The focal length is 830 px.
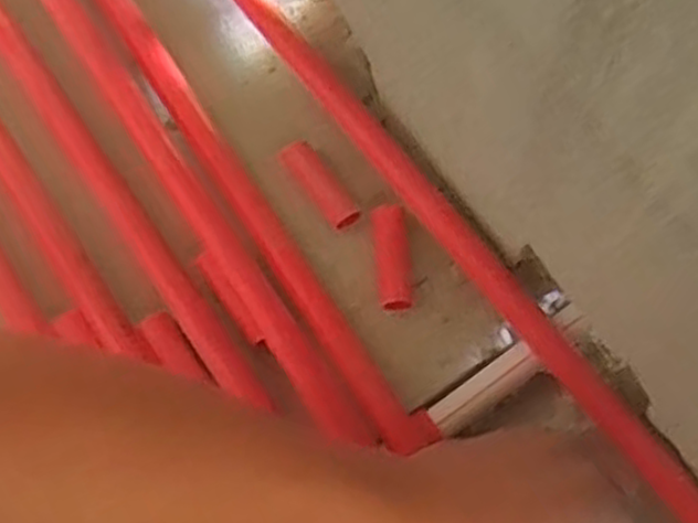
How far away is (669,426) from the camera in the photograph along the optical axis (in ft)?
1.359

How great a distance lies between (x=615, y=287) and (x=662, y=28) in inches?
6.61

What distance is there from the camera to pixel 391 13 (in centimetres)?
41.8

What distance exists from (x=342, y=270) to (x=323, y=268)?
1.3cm

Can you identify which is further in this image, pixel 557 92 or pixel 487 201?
pixel 487 201

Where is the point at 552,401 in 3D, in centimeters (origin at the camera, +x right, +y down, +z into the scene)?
(11.9, 8.2, 47.6)

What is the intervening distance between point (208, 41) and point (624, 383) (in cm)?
34.4

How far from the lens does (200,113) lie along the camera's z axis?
531 mm

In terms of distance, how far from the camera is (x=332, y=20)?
56.1cm

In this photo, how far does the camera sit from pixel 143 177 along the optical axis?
0.514 meters

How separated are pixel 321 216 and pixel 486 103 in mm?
161

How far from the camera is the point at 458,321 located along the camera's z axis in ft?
1.616

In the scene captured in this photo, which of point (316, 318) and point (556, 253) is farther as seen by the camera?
point (316, 318)

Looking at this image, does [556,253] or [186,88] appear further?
[186,88]

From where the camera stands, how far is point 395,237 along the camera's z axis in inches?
19.40

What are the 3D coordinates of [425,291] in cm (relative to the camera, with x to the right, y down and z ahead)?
(4.6, 1.8, 49.6)

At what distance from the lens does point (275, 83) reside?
545 millimetres

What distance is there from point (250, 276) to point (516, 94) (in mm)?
212

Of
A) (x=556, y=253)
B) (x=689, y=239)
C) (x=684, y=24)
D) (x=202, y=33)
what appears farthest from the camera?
(x=202, y=33)

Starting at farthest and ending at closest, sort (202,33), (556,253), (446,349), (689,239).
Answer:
(202,33) → (446,349) → (556,253) → (689,239)

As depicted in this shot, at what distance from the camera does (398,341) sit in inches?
19.33

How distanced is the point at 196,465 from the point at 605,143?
0.196m

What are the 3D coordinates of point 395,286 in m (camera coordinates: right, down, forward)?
(0.027, 0.014, 0.479)
